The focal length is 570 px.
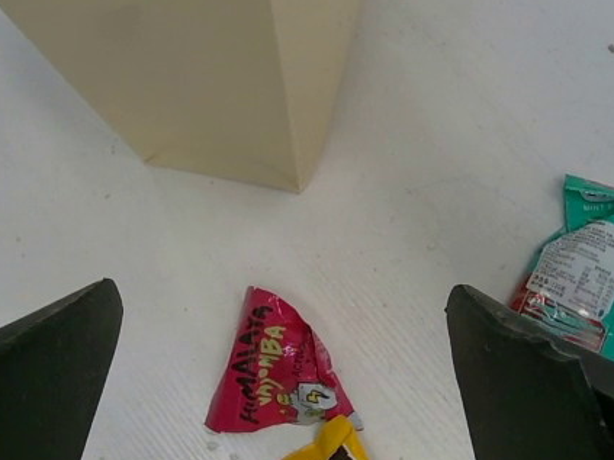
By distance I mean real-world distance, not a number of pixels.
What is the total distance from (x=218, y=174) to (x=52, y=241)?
0.120m

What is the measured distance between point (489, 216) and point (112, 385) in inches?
10.48

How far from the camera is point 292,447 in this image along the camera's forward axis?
1.128ft

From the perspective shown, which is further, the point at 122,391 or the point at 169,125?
the point at 122,391

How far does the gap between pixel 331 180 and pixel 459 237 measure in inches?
3.63

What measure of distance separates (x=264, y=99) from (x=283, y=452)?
213 mm

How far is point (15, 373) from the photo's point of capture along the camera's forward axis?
0.318 ft

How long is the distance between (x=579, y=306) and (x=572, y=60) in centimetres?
18.0

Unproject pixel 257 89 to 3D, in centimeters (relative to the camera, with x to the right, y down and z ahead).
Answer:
(-2.1, -6.1, 24.6)

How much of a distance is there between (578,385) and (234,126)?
0.773ft

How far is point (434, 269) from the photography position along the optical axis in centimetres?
36.8

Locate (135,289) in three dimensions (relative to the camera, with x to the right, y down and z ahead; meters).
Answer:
(-0.112, 0.039, 0.370)

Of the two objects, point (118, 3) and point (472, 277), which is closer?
point (118, 3)

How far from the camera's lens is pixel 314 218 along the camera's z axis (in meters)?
0.379

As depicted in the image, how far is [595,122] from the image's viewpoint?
1.276 ft

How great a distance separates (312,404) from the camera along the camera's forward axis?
326mm

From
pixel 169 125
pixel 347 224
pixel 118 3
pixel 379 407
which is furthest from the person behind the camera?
pixel 347 224

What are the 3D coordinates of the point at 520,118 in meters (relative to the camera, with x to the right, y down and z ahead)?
(0.147, -0.077, 0.391)

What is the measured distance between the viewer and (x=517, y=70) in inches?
15.76

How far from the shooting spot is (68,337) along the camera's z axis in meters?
0.118

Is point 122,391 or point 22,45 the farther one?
point 22,45

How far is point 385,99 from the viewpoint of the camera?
39.8 cm

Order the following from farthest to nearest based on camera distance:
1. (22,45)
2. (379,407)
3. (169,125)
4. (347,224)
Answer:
(22,45)
(347,224)
(379,407)
(169,125)
